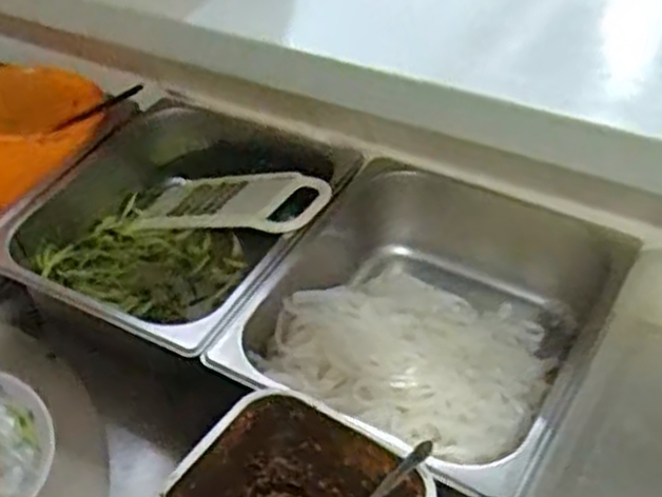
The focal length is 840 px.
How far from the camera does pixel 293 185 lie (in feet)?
2.84

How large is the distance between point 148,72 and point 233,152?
0.14 m

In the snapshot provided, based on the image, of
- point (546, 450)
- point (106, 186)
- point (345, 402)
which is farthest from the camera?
point (106, 186)

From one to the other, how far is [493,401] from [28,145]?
52.1cm

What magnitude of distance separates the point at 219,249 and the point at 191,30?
22.2 cm

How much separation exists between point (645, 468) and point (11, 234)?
2.141 feet

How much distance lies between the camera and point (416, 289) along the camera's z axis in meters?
0.82

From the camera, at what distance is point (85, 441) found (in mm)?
798

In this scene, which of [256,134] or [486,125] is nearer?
[486,125]

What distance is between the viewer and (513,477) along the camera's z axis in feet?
2.02

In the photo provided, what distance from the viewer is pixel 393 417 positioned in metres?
0.69

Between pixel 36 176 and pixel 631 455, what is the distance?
26.31 inches

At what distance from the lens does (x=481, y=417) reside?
0.70 m

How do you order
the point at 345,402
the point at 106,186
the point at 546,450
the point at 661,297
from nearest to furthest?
1. the point at 546,450
2. the point at 345,402
3. the point at 661,297
4. the point at 106,186

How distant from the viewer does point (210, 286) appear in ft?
2.81

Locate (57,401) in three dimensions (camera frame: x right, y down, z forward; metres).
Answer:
(-0.264, 0.148, 0.784)

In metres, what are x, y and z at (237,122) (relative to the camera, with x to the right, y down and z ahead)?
(-0.108, -0.144, 0.977)

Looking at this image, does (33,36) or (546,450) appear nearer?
(546,450)

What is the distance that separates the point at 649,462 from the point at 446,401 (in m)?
0.27

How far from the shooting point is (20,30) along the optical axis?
98.2 centimetres

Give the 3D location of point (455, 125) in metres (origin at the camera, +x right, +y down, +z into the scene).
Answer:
(0.104, -0.104, 0.762)

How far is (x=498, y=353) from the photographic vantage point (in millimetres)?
785
